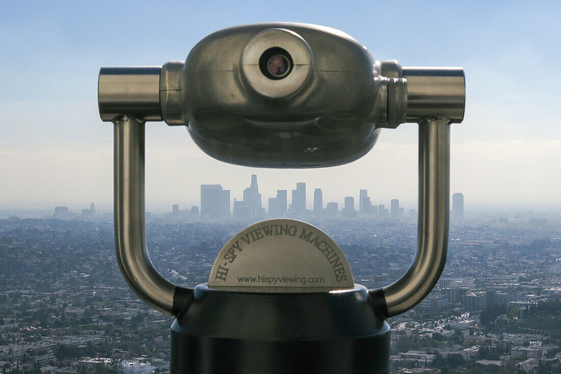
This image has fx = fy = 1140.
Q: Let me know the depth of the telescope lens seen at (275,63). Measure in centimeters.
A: That's 153.8 cm.
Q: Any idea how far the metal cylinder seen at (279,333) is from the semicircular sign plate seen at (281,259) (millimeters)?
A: It comes to 126 mm.
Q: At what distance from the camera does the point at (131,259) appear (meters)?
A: It's about 1.677 m away.
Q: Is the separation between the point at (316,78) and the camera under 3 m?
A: Yes.
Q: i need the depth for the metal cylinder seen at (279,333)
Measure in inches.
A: The camera is 60.8 in from the metal cylinder seen at (279,333).
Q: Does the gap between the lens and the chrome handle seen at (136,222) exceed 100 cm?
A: Yes.
